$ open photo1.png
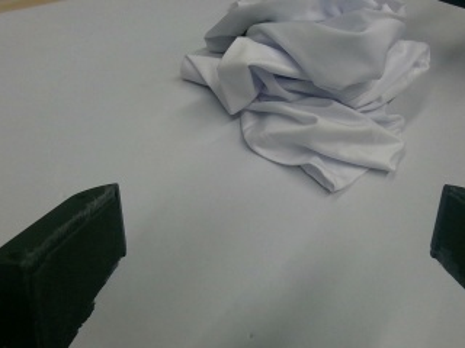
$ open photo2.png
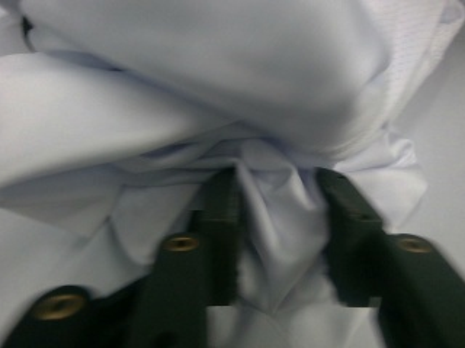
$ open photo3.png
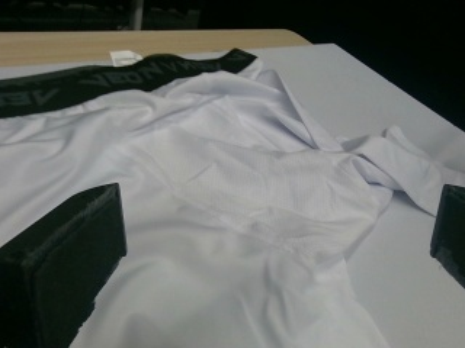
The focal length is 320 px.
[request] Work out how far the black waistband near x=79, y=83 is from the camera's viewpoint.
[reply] 269mm
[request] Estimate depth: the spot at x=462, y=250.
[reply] 74mm
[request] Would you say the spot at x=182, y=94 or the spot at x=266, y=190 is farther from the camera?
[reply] the spot at x=182, y=94
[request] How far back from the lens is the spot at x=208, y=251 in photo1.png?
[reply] 166mm
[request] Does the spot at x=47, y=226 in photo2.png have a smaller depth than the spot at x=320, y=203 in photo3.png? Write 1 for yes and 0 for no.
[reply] 1
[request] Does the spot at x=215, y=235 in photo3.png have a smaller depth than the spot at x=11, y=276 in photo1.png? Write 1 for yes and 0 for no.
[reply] 0
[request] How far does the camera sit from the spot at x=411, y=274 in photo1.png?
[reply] 165mm
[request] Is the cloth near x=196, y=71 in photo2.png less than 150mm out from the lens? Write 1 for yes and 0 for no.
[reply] 1
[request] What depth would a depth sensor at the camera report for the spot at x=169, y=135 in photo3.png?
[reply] 262mm
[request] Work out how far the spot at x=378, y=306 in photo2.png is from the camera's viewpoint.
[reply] 68mm
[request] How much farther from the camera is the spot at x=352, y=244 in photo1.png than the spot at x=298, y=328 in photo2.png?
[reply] 91mm
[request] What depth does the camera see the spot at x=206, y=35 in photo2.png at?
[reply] 66mm
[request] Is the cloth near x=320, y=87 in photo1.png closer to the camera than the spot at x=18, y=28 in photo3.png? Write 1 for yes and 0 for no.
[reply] 1
